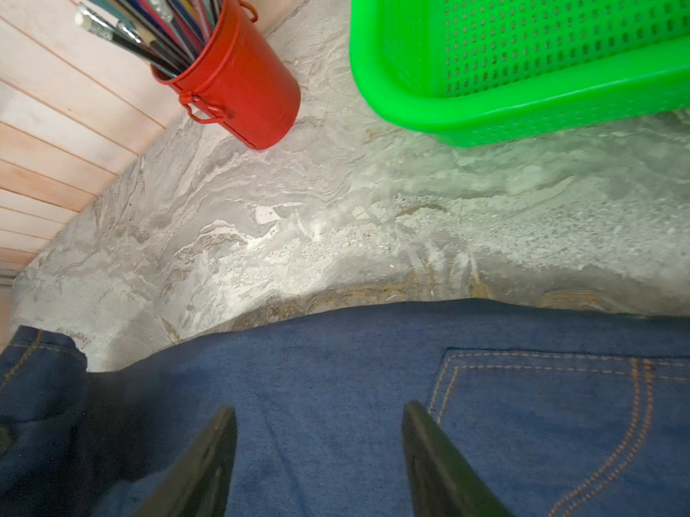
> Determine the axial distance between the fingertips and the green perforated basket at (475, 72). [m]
0.209
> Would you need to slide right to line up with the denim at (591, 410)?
Yes.
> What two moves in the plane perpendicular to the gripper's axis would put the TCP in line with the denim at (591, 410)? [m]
0.139 right, 0.046 down
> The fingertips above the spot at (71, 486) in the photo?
Yes.
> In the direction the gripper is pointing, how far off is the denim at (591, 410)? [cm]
3.9
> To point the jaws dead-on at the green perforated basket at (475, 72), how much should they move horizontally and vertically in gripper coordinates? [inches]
4.9 right, 4.2 up
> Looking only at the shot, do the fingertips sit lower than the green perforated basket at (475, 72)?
Yes.
